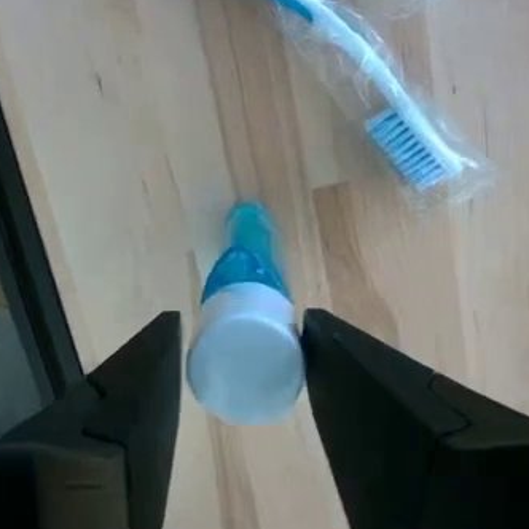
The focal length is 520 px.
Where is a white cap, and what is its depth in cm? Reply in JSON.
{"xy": [246, 359], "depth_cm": 9.7}
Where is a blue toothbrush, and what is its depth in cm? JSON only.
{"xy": [426, 163], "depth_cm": 16.4}
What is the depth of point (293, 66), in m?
0.167
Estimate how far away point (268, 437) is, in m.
0.206
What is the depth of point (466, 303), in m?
0.184
